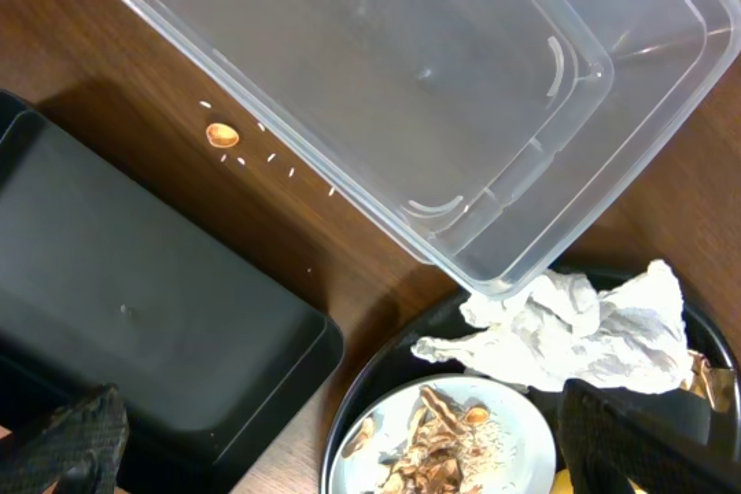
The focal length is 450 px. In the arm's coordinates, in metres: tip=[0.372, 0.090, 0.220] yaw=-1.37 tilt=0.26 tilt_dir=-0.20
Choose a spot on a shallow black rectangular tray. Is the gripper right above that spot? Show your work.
Shallow black rectangular tray: pixel (111, 302)
Spot straight below the gripper: (311, 225)
Error right in the image ≈ -0.144 m
Error up in the image ≈ -0.054 m
Image right, in the arm's axes = (cos(yaw), sin(yaw)) = (cos(-1.37), sin(-1.37)) = (0.199, -0.980)
Image up, in the arm's axes = (-sin(yaw), cos(yaw)) = (0.980, 0.199)
Move = error right × image right + error up × image up = -0.144 × (0.199, -0.980) + (-0.054) × (0.980, 0.199) = (-0.082, 0.130) m
Target = tip + move = (0.372, 0.090) + (-0.082, 0.130) = (0.290, 0.220) m
Length of the move = √((-0.082)² + 0.130²) = 0.154 m
Lined up (within 0.02 m)? 0.154 ≥ 0.02, so no
